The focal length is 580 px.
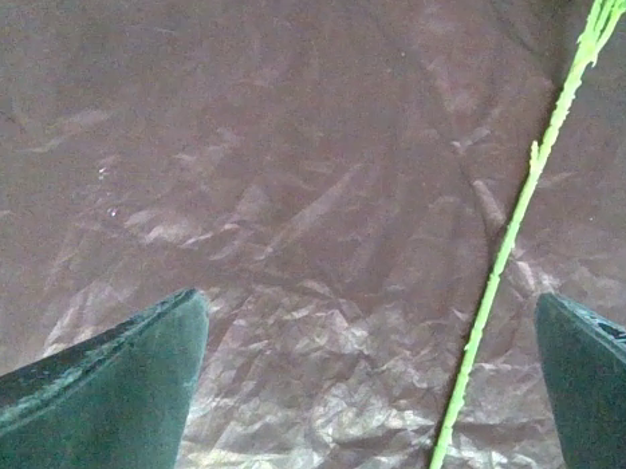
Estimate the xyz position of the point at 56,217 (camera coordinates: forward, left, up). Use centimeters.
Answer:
(20.3, 8.5, 0.6)

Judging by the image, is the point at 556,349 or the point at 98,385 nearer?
the point at 98,385

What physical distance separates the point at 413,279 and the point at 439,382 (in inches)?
2.05

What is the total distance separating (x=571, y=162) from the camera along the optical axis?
0.286 meters

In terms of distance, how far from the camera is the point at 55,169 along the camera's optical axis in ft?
0.663

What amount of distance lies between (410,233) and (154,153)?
0.112 meters

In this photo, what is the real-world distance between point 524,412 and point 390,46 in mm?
193

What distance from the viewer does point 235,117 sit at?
0.223m

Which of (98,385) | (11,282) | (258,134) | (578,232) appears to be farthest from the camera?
(578,232)

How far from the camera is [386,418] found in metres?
0.257

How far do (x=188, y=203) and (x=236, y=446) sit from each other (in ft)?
0.321

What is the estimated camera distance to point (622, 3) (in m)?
0.291

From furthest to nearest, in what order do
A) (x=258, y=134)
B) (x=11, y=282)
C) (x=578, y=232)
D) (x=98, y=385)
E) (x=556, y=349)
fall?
(x=578, y=232), (x=258, y=134), (x=11, y=282), (x=556, y=349), (x=98, y=385)

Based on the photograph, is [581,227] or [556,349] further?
[581,227]

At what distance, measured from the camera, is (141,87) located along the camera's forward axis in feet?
0.690

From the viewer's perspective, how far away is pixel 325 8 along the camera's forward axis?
0.766 feet

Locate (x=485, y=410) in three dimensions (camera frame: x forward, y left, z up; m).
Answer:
(0.277, -0.086, -0.087)

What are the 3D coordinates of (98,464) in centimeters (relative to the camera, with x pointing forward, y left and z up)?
(9.8, 3.5, -3.8)

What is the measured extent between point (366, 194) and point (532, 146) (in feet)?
0.310

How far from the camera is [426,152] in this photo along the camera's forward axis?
0.835 feet

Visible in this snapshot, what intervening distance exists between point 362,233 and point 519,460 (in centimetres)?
15.1

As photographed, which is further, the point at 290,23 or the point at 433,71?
the point at 433,71

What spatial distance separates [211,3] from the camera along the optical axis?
21.7cm
